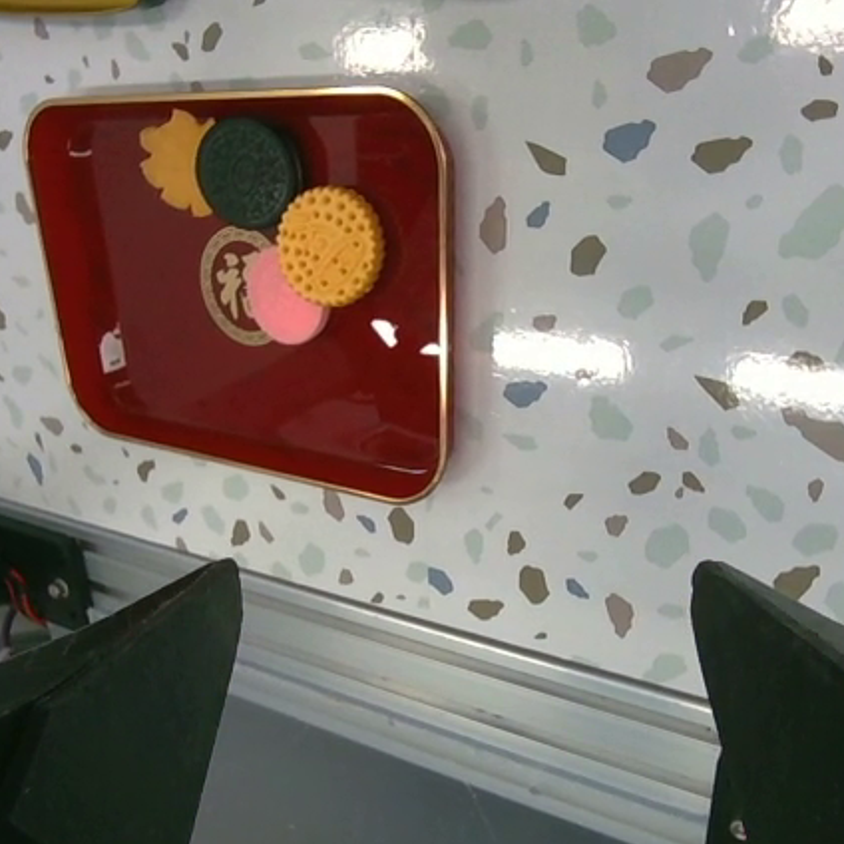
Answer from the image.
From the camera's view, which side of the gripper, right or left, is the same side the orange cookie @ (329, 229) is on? left
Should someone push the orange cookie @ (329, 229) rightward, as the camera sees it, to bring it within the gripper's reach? yes
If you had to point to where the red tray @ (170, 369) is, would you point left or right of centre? left
